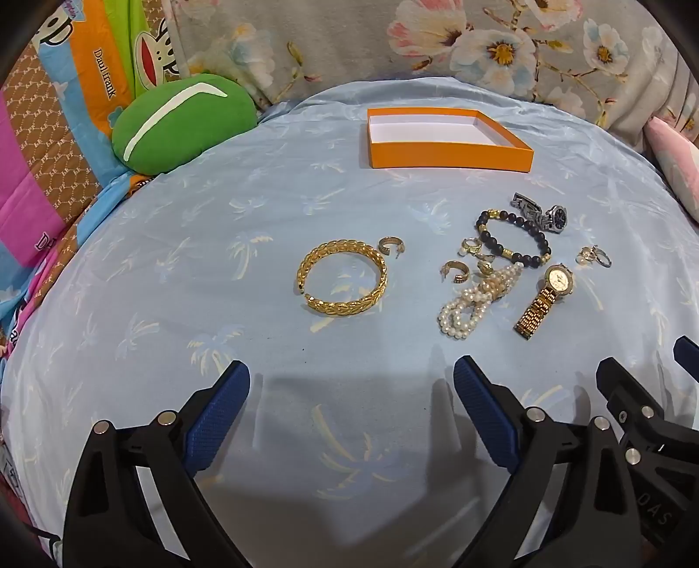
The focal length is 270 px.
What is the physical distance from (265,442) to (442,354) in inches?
3.89

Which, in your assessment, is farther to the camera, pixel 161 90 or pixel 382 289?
pixel 161 90

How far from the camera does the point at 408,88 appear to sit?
0.436 metres

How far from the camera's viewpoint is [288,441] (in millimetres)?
108

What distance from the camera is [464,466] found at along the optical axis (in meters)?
0.090

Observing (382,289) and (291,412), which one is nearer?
(291,412)

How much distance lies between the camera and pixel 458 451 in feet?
0.314

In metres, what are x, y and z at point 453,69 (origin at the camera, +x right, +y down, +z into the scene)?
(0.239, -0.492, 0.436)

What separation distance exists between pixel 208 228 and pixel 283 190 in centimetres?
9.0

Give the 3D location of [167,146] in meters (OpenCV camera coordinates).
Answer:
(-0.376, -0.283, 0.406)

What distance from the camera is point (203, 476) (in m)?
0.094

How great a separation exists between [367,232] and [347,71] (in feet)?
1.755

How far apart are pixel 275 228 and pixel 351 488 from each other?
199 mm

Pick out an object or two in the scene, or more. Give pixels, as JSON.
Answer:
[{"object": "braided gold bangle", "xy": [343, 283]}]

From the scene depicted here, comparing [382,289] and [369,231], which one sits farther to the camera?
[369,231]

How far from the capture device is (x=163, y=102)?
0.385 m

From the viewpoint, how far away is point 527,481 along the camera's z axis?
0.039m

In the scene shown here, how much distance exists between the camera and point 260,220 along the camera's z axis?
9.25 inches
